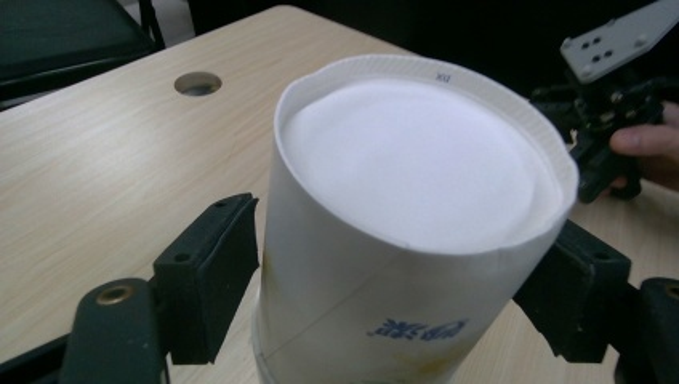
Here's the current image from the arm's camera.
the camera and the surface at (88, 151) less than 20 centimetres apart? No
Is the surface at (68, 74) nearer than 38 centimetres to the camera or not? No
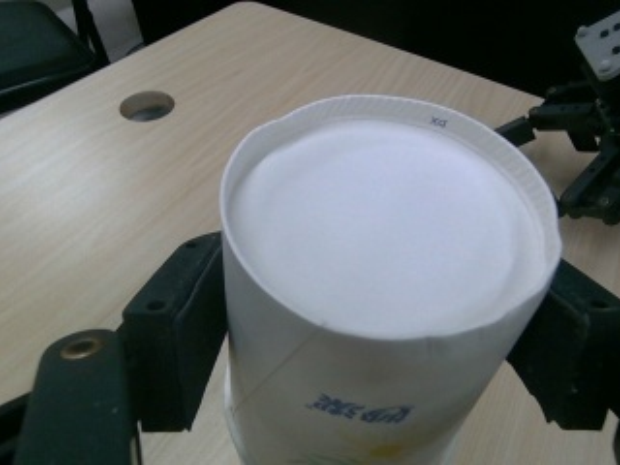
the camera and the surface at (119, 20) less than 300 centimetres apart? Yes
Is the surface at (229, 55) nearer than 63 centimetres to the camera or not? Yes
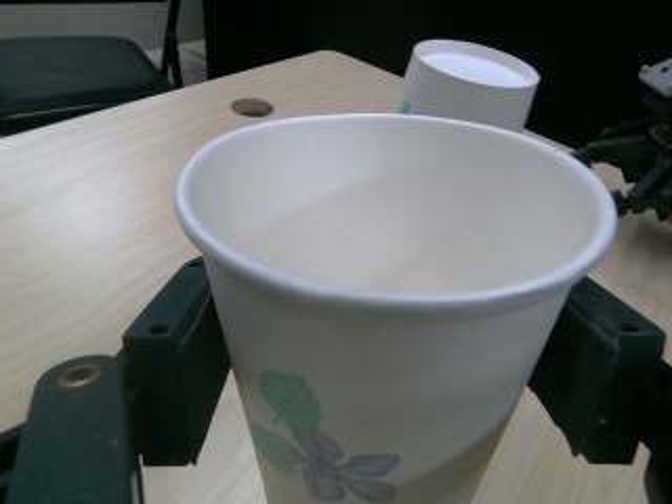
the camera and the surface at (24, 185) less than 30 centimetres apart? No
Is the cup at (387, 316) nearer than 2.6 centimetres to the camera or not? No
